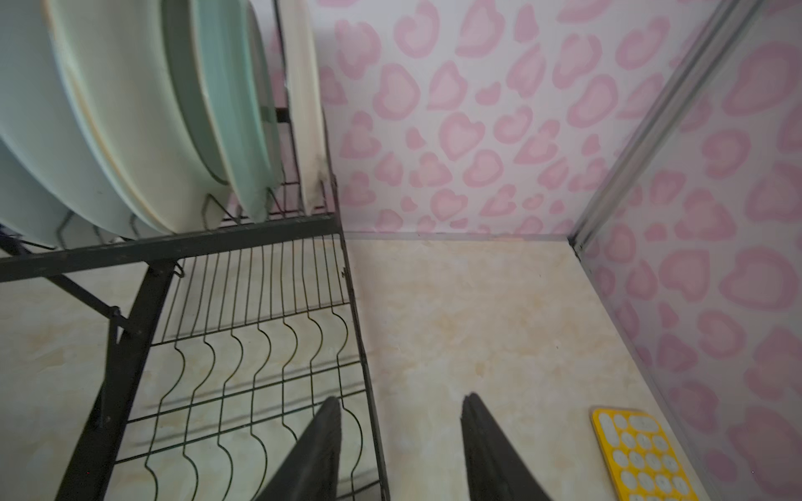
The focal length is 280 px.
[request] does the tool need to go right to center on the white plate at pixel column 104, row 34
[reply] Nope.
[request] From the wrist cam's point of view, where is the yellow calculator relative to the gripper's aim, horizontally and vertically? Answer in m.
[reply] Right: 0.292 metres; down: 0.274 metres.
[request] if the hand moves 0.18 metres straight ahead, does it still fall short of the white plate at pixel column 104, row 34
[reply] Nope.
[request] On which side, left or right, of the fingers is the dish rack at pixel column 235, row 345?
[reply] Left.
[request] what is distance of the yellow calculator to the camera
Answer in m.
[reply] 0.324 metres.
